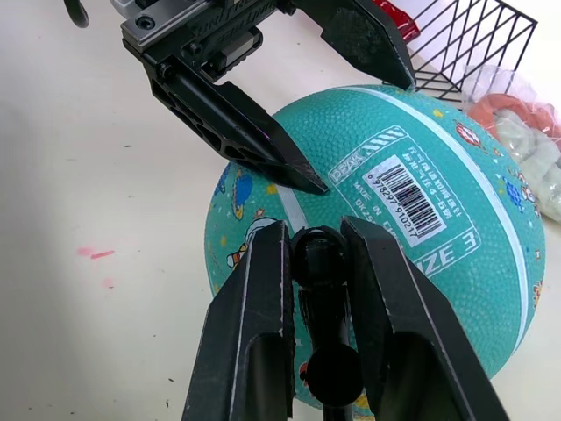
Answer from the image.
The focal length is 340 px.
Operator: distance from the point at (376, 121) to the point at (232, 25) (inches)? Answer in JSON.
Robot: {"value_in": 3.1}
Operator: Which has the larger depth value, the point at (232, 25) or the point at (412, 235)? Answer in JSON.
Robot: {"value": "point at (232, 25)"}
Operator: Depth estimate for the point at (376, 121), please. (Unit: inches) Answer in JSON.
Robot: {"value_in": 5.1}
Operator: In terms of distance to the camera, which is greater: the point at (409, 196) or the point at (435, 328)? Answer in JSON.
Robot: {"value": "point at (409, 196)"}
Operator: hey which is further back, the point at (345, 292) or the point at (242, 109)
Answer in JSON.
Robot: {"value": "point at (242, 109)"}
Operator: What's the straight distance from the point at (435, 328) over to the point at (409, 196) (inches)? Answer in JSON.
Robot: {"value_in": 2.3}
